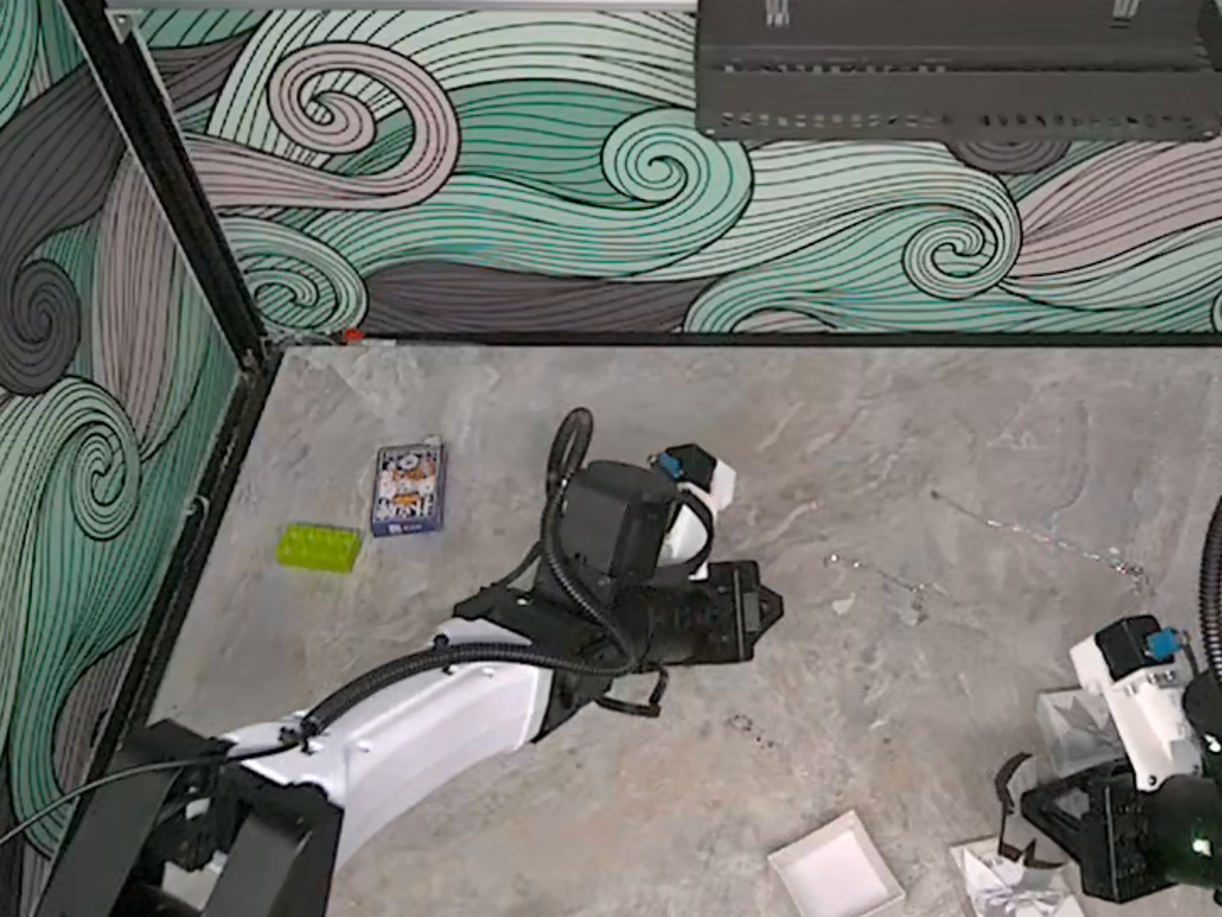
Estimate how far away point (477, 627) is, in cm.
64.3
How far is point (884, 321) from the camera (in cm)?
127.3
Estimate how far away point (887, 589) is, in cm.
104.5
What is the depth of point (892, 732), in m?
0.963
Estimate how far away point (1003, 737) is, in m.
0.956
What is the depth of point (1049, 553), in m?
1.076
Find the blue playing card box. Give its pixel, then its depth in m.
(408, 476), 1.105 m
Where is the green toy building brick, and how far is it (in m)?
(299, 548), 1.054 m
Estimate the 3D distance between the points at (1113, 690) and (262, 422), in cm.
85.8
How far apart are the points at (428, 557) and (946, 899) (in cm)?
51.9
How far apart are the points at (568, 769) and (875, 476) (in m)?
0.383
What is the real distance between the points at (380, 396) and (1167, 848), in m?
0.849
